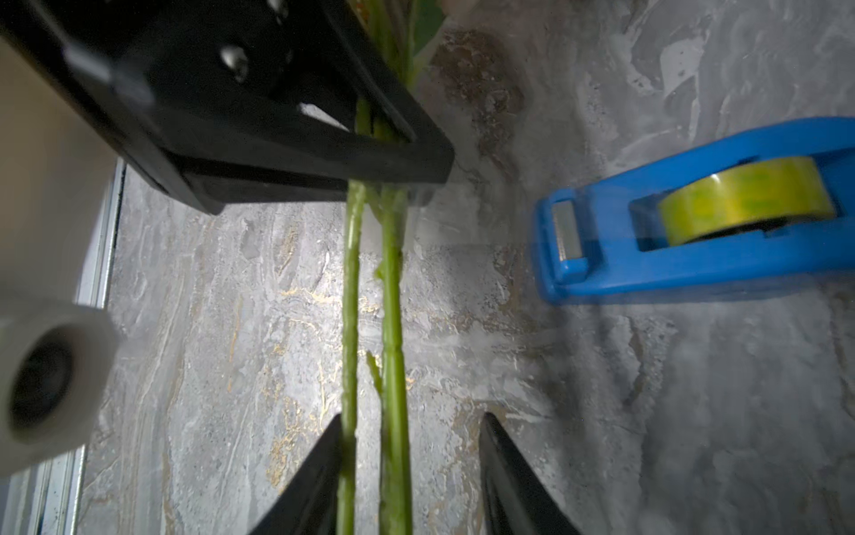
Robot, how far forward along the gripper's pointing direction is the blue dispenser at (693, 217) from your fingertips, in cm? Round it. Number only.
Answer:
5
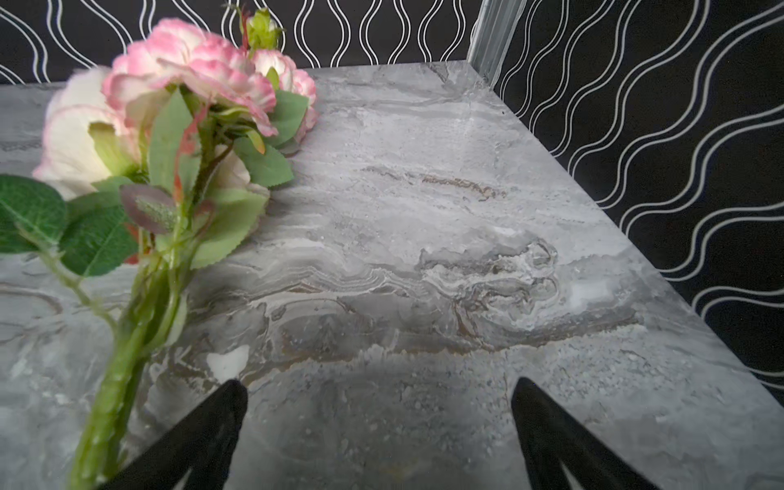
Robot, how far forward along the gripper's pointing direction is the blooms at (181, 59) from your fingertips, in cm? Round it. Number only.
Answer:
9
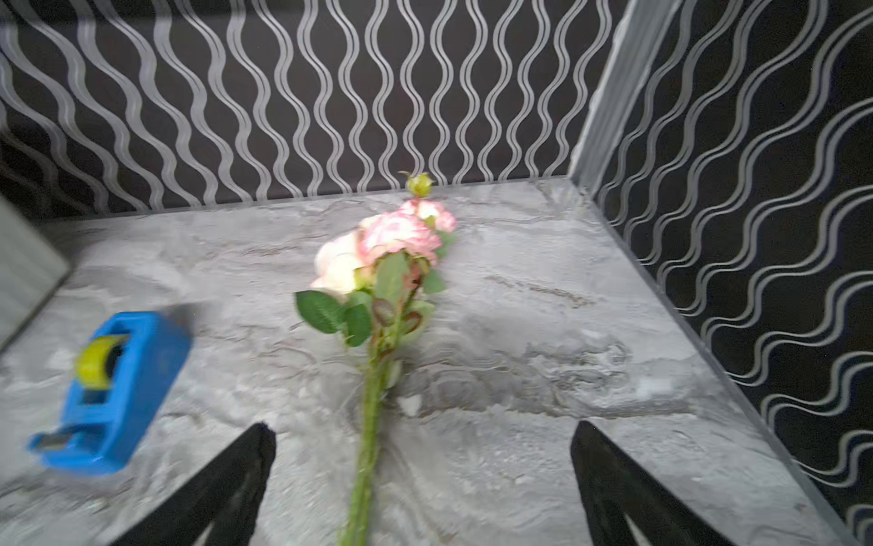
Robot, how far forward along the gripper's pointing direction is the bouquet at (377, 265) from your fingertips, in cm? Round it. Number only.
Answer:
20
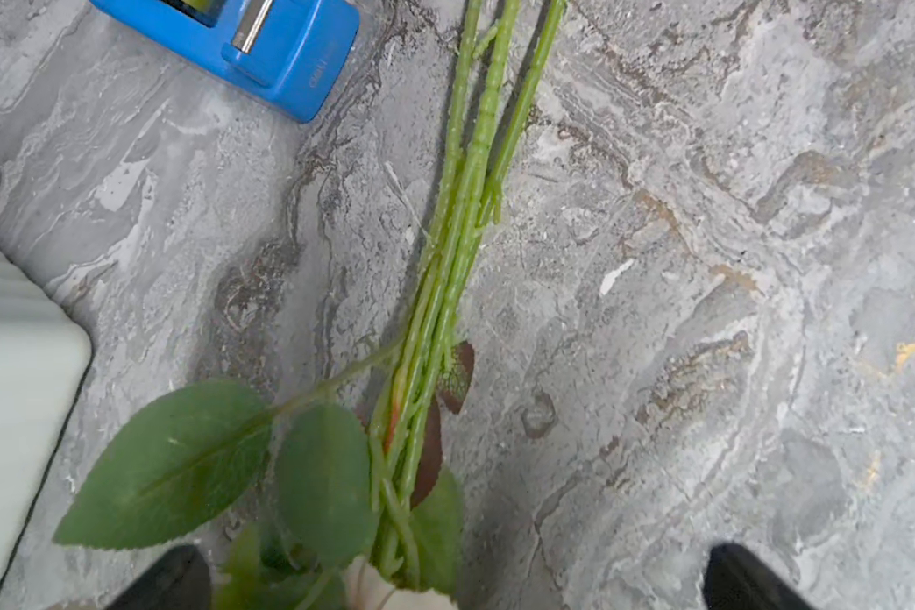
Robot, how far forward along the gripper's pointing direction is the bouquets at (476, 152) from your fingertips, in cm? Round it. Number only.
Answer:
12
